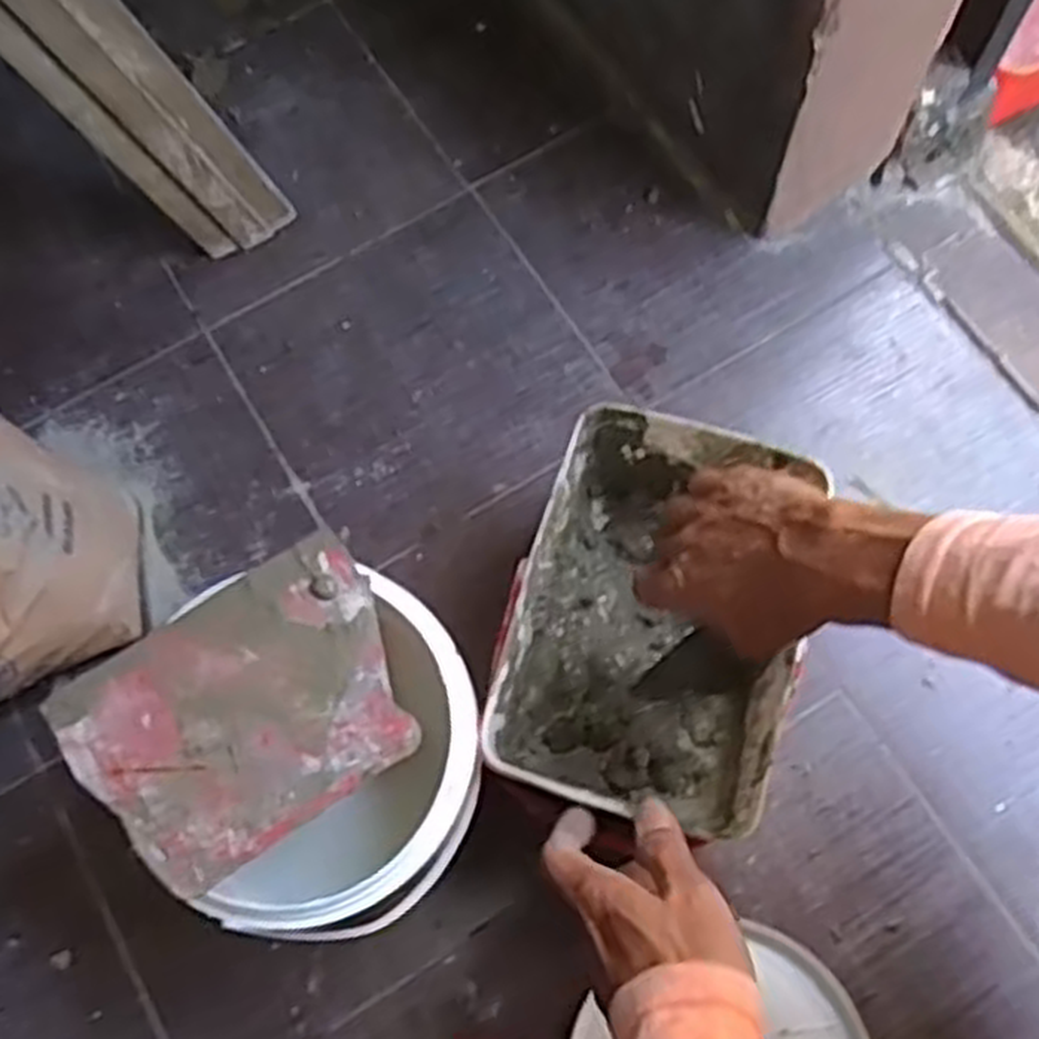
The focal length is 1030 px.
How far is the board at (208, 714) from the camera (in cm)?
53.4
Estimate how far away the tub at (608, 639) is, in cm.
67.1
